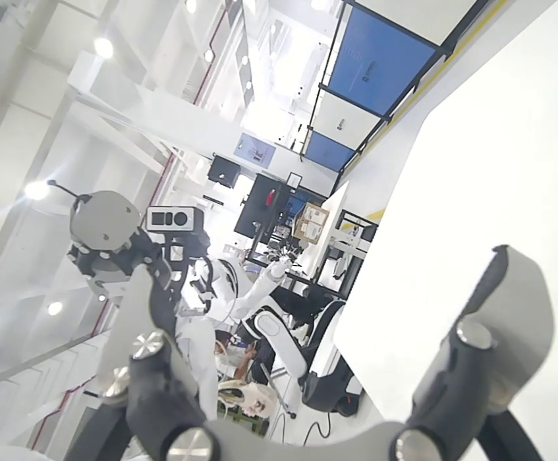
From the camera's point of view, is point x=446, y=260 more than 0.78m away?
A. No
B. Yes
A. No
From the camera's point of view, is point x=412, y=220 more than 0.2m away?
A. No
B. Yes
B. Yes
From the camera's point of view, is point x=37, y=289 more than 2.2m away?
A. Yes
B. No
A. Yes
From the camera's point of view, is point x=76, y=401 more than 8m away?
A. Yes
B. No
B. No
From the camera's point of view, is point x=254, y=51 more than 3m away?
A. No
B. Yes
B. Yes
